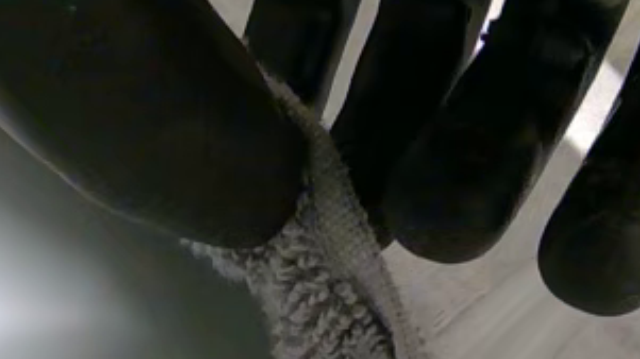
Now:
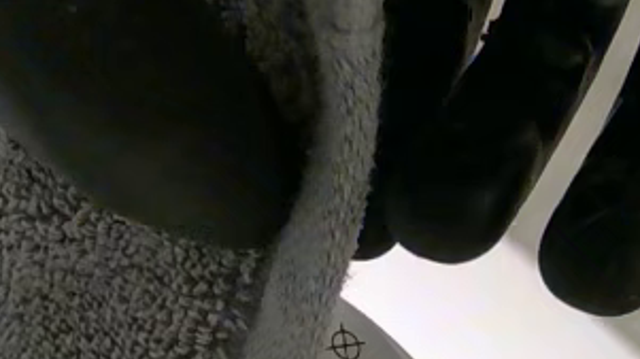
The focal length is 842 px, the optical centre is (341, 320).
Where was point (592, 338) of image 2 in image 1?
out of view
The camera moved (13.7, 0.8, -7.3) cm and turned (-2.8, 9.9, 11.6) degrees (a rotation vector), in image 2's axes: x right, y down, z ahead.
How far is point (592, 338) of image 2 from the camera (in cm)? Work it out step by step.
In image 1: out of view, so can't triangulate
Estimated depth ≈ 69.7 cm
